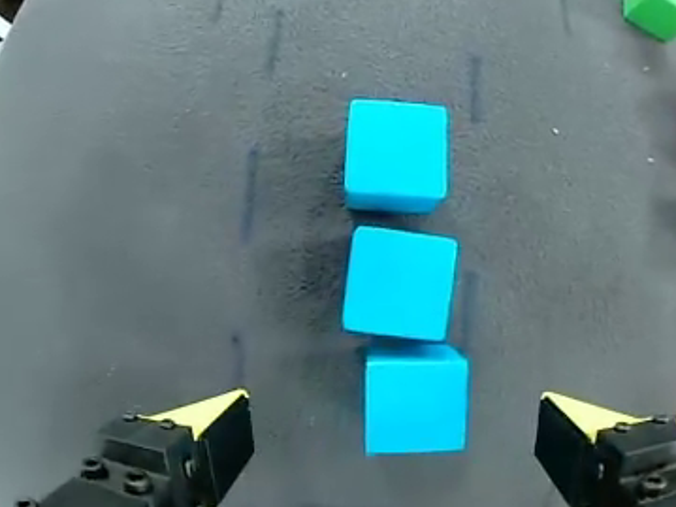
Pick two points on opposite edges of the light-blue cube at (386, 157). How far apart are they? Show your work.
Physical span ≈ 3.0 cm
Edges: (345, 157), (447, 157)
Span in pixels = 447 - 345 = 102 px
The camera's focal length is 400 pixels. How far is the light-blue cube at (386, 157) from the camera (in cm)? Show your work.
Depth = focal length · physical span / span in pixels = 400 · 3.0 / 102 = 11.8 cm
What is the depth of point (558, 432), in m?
0.09
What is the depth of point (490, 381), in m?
0.14
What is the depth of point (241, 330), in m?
0.14
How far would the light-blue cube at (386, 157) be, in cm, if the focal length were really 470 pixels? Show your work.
Depth = focal length · physical span / span in pixels = 470 · 3.0 / 102 = 13.8 cm
